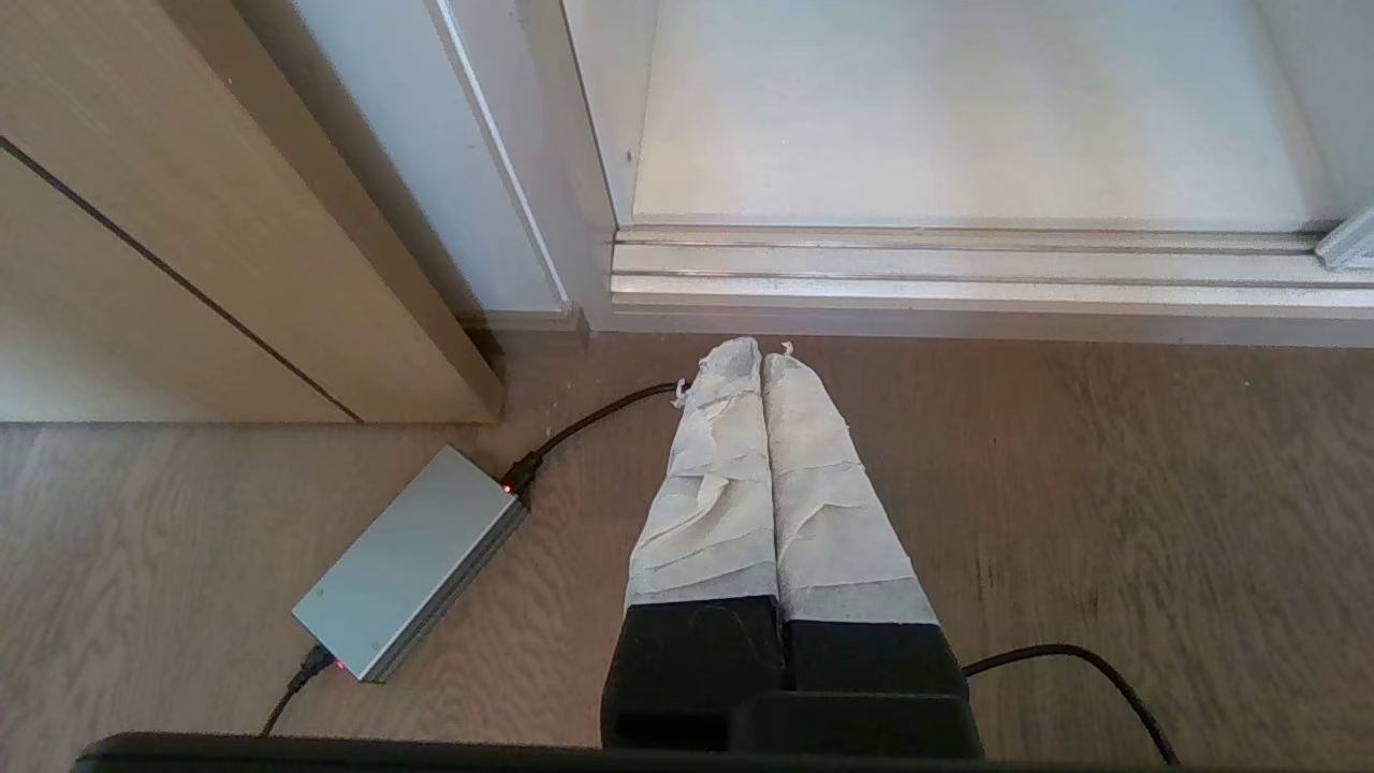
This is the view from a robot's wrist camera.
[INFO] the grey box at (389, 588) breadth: 0.11 metres
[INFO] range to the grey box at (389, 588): 0.66 metres
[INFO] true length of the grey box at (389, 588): 0.21 metres
